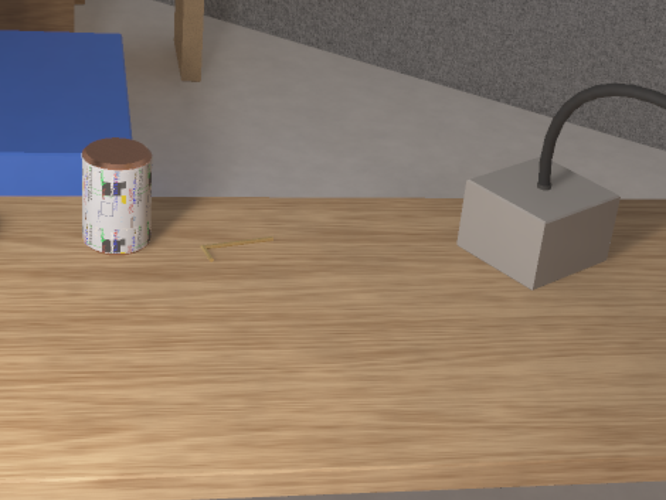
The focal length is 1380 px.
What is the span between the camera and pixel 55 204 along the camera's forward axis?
5.230ft

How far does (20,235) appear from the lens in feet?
5.000

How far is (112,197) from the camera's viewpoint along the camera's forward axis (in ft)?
4.806

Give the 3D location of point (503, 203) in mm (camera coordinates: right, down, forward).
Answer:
(188, -51, 1515)

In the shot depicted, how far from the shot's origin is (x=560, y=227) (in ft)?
4.910

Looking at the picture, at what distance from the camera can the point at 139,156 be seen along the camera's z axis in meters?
1.472

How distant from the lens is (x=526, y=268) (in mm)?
1513

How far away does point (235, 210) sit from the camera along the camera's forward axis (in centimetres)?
162.1

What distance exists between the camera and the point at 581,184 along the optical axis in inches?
61.58

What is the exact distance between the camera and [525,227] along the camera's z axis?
1499mm
